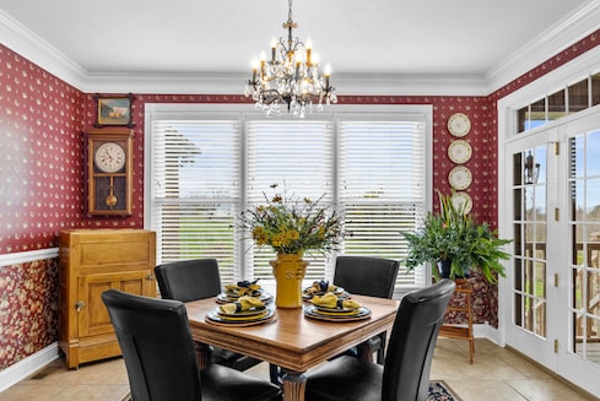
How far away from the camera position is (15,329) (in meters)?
3.23

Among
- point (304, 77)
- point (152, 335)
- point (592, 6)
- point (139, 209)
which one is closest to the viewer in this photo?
point (152, 335)

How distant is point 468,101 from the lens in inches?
177

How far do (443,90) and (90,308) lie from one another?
3985mm

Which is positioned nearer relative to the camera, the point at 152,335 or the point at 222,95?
the point at 152,335

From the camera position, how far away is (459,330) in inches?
149

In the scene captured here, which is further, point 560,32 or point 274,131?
point 274,131

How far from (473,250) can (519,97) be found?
58.0 inches

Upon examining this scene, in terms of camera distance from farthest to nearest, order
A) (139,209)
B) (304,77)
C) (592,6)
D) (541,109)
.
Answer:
1. (139,209)
2. (541,109)
3. (592,6)
4. (304,77)

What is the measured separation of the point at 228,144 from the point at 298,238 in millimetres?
2427

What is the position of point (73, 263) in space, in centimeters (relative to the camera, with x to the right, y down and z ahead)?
(-187, 52, 344)

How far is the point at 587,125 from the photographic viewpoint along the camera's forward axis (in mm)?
3077

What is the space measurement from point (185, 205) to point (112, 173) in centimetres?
79

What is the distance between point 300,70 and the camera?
2339 mm

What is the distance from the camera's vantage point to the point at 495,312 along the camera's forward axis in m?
4.27

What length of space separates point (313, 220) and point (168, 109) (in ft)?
8.99

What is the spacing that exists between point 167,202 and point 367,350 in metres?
2.73

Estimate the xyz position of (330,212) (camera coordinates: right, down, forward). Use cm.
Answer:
(32, 13, 446)

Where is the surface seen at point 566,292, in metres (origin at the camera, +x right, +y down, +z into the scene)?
(2.06, 0.72, 3.28)

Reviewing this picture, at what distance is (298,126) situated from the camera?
4418mm

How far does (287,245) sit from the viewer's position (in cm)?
224

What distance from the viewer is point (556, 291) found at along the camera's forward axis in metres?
3.38

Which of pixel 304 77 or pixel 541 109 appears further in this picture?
pixel 541 109
